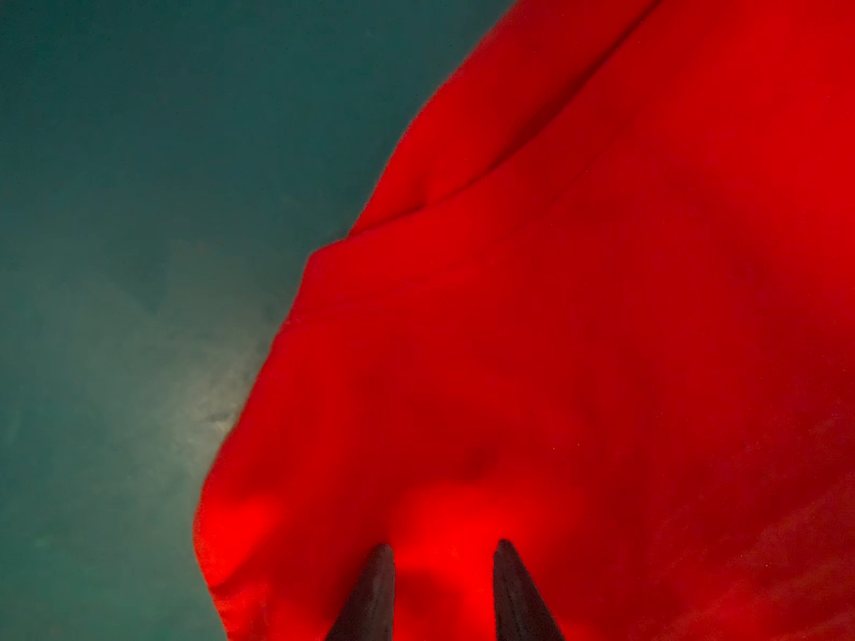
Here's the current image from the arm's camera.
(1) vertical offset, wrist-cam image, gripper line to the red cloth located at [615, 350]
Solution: 1.4 in up.
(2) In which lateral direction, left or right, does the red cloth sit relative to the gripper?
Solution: Right.
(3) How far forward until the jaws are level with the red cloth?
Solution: ~1.4 in.
